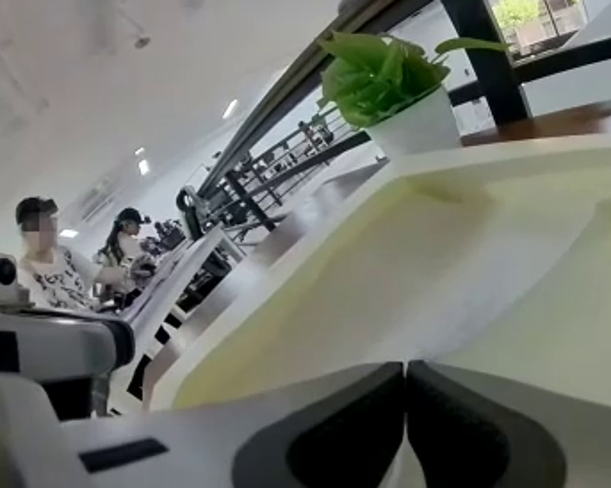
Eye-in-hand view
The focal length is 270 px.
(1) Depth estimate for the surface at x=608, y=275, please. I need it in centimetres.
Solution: 7.6 centimetres.
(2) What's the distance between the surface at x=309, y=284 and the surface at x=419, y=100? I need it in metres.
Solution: 0.198 metres.
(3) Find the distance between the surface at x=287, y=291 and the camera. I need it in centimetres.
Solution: 19.8 centimetres.
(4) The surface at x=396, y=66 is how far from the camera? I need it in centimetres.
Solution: 21.5 centimetres.
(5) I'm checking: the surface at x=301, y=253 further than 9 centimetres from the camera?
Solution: Yes.
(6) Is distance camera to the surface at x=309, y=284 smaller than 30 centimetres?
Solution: Yes.
